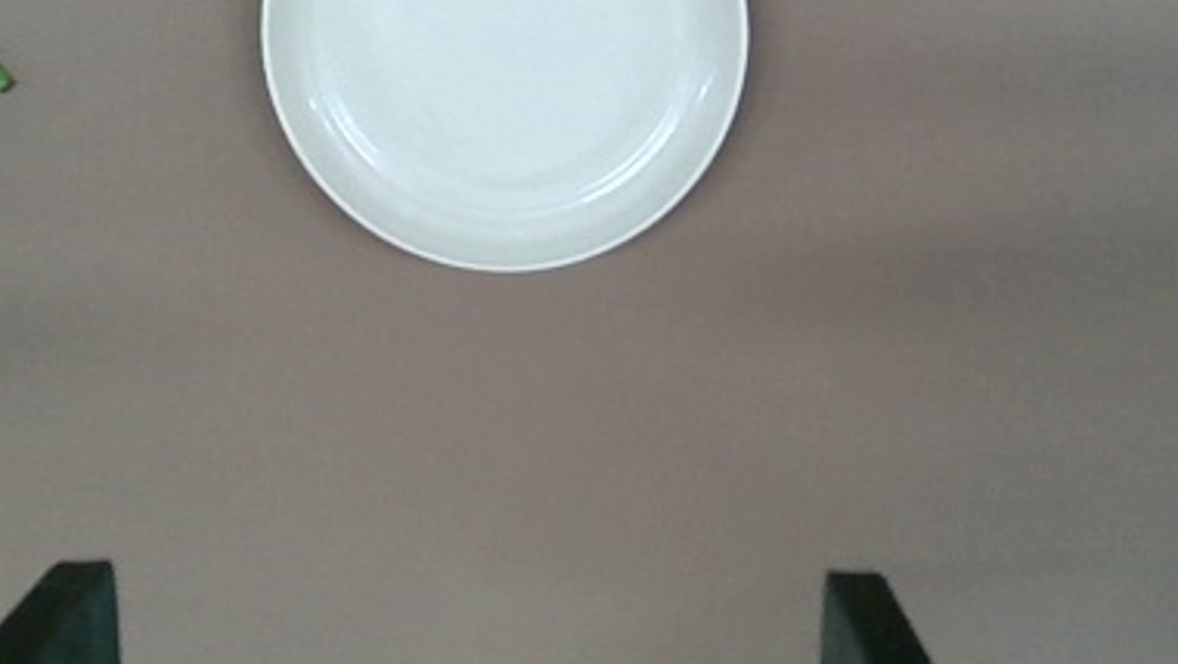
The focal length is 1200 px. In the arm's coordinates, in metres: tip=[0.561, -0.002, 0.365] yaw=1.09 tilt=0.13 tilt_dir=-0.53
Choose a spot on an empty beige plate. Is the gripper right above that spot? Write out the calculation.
Empty beige plate: at (506, 32)
Going straight down, the gripper lands at: (530, 94)
Error right in the image ≈ -0.009 m
Error up in the image ≈ 0.027 m
Image right, in the arm's axes = (cos(yaw), sin(yaw)) = (cos(1.09), sin(1.09)) = (0.462, 0.887)
Image up, in the arm's axes = (-sin(yaw), cos(yaw)) = (-0.887, 0.462)
Move = error right × image right + error up × image up = -0.009 × (0.462, 0.887) + 0.027 × (-0.887, 0.462) = (-0.028, 0.004) m
New position = tip + move = (0.561, -0.002) + (-0.028, 0.004) = (0.533, 0.002) m
Length of the move = √((-0.028)² + 0.004²) = 0.028 m
Lined up (within 0.02 m)? 0.028 ≥ 0.02, so no
